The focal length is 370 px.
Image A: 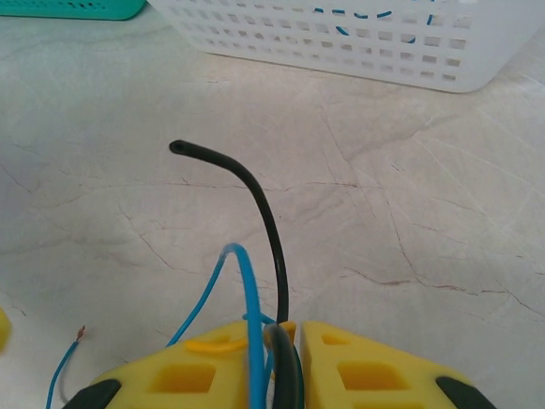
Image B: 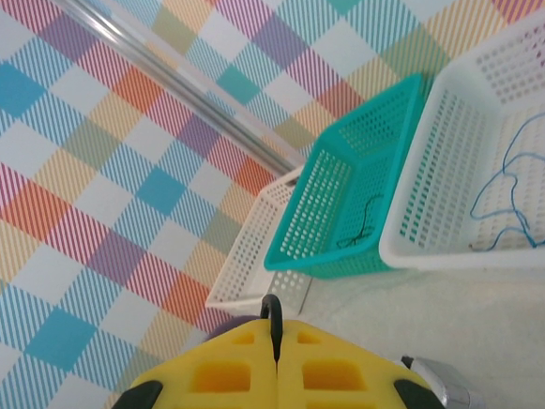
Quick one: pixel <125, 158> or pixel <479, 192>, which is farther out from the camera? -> pixel <125, 158>
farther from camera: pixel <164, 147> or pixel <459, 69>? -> pixel <164, 147>
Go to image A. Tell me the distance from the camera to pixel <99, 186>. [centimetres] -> 23.1
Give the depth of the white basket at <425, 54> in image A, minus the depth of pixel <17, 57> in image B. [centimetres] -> -54.6
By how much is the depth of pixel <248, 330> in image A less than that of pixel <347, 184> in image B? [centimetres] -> 68.4
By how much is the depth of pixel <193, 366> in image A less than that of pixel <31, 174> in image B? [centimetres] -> 63.2
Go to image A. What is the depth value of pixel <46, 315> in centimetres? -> 19.8
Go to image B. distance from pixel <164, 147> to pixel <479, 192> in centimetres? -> 65.7
